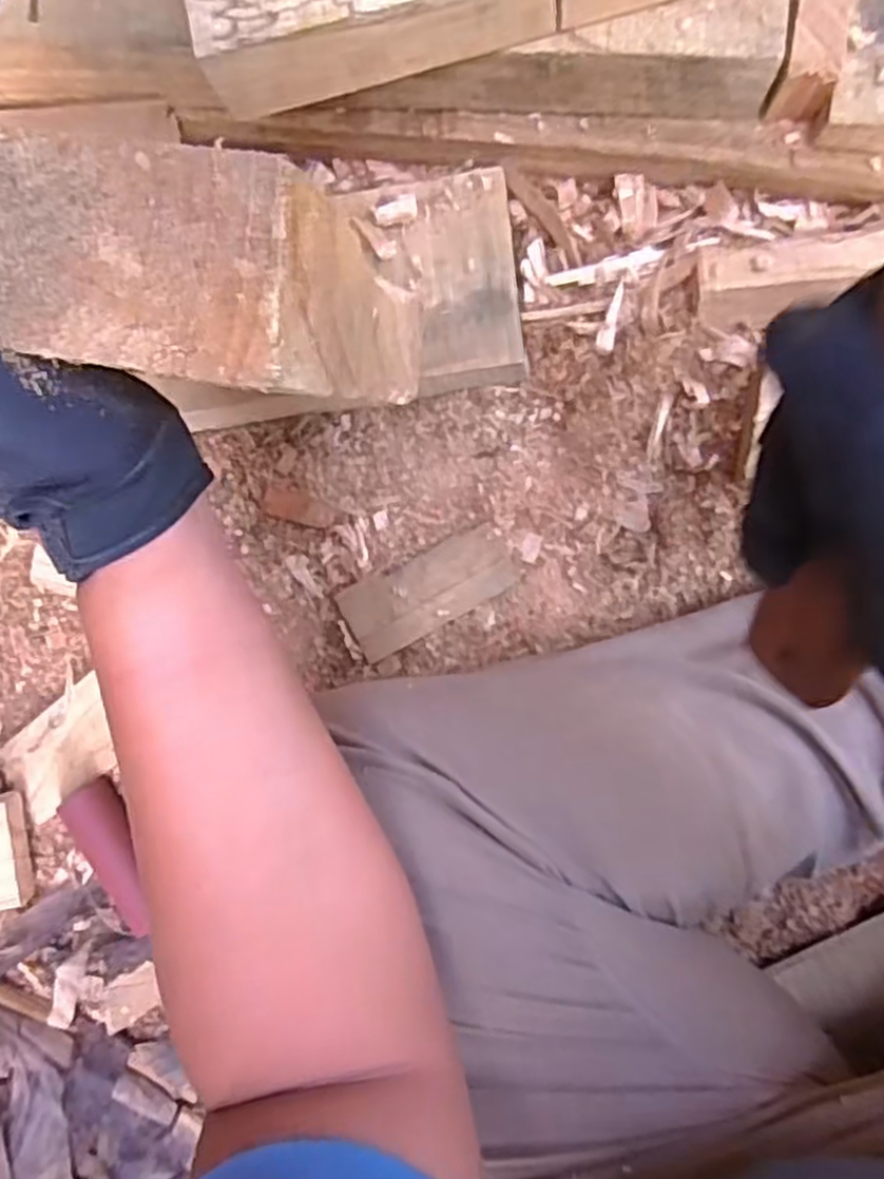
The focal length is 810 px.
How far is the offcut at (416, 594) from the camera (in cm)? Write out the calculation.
Edge pixels: (350, 631), (508, 547)
True size ≈ 11.5 cm
Apparent size = sqrt((508 - 350)^2 + (631 - 547)^2) = 179 px
Depth = focal length * true size / apparent size = 810 * 11.5 / 179 = 52.0 cm
